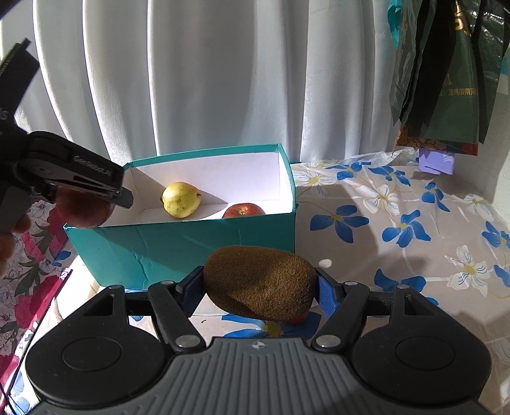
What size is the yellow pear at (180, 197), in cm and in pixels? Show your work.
Actual size ~ 6.2 cm
Edges: (170, 214), (190, 184)
Apparent size = sqrt((190 - 170)**2 + (214 - 184)**2) = 36 px
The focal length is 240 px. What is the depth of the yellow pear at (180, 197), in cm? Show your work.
Depth = focal length * actual size / apparent size = 240 * 6.2 / 36 = 41.3 cm
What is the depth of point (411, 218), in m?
0.349
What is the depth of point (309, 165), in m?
0.550
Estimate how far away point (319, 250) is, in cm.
32.3
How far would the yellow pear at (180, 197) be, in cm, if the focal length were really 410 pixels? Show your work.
Depth = focal length * actual size / apparent size = 410 * 6.2 / 36 = 70.6 cm
